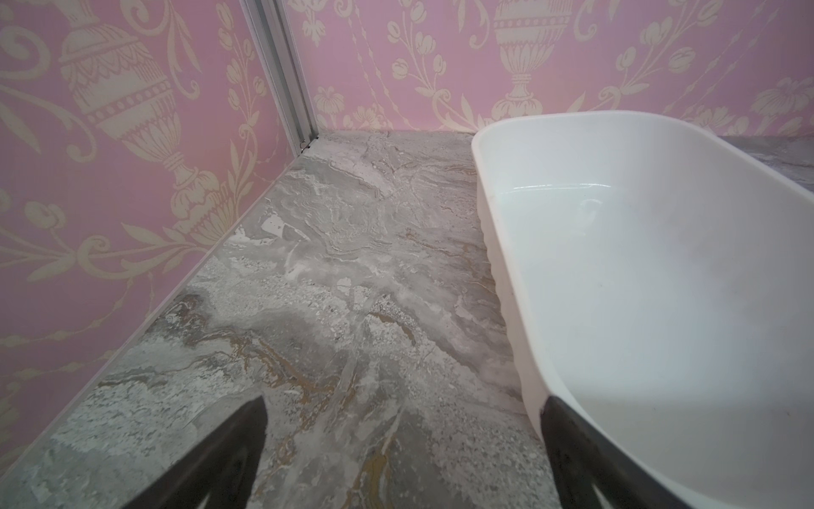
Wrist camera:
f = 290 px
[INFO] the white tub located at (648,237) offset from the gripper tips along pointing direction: 138 mm.
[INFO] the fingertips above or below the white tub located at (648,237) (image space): Below.
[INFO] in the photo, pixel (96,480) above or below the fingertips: Below.
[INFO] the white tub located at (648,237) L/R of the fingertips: Right.
